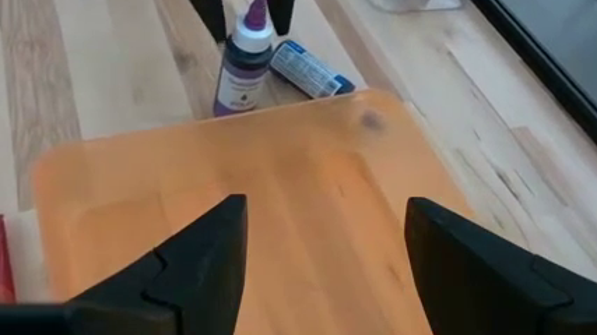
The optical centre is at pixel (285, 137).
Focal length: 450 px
Input: hey, could you tell me where the purple-capped bottle is compared to the gripper's fingertips? i'd like x, y, z in centimetres, with the camera's axes being x right, y forward, z up.
Output: (-3.5, 20.5, 8.5)
